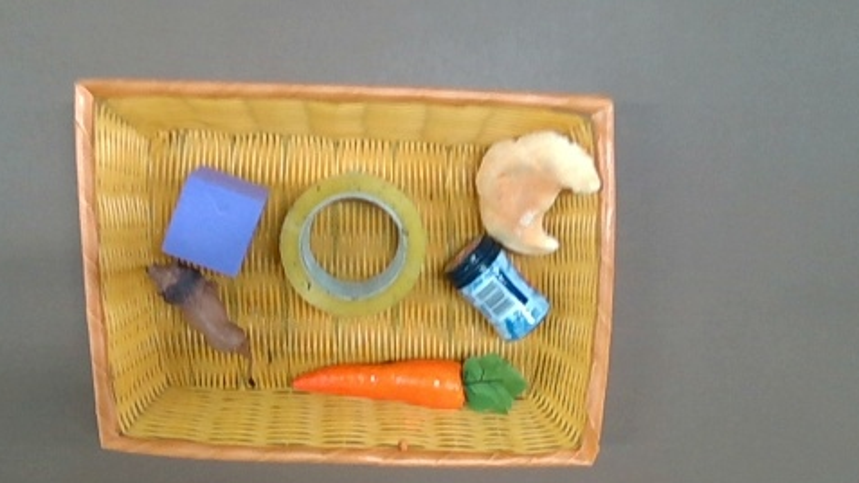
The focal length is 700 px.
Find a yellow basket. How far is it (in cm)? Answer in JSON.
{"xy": [173, 397], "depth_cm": 58.1}
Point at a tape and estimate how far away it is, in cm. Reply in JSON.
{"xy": [344, 298], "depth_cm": 55.3}
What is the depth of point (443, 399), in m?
0.571
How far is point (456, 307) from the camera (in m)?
0.584
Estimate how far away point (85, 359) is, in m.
0.593
